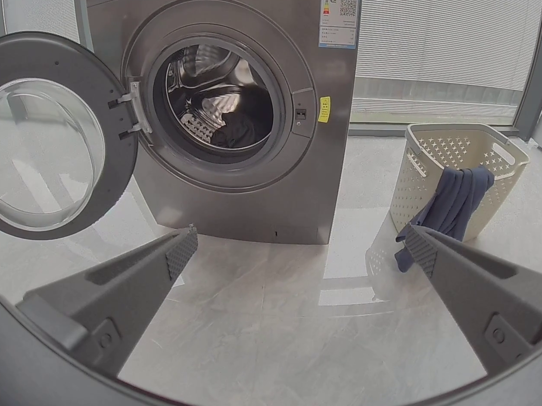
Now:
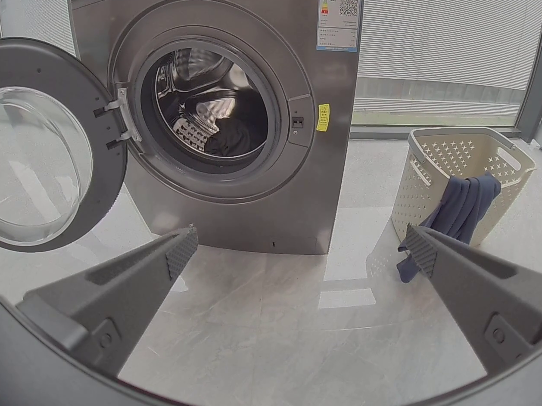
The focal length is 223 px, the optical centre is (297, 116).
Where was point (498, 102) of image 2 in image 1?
[498, 103]
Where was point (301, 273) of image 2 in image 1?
[302, 262]
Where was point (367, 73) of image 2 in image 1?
[368, 73]
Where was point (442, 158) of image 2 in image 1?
[438, 152]
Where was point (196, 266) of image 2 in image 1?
[200, 256]
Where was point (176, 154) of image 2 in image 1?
[184, 145]
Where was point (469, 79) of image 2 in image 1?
[467, 78]
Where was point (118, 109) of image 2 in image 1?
[130, 102]
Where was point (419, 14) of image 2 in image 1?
[418, 14]
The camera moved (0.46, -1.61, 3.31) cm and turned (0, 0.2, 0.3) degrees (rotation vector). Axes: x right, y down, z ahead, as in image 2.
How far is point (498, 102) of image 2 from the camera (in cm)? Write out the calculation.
In image 1: (498, 103)
Lens distortion: too large to triangulate
Depth by eye ≈ 125.7 cm
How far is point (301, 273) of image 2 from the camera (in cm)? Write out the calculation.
In image 1: (302, 262)
Lens distortion: too large to triangulate
Depth by eye ≈ 57.4 cm
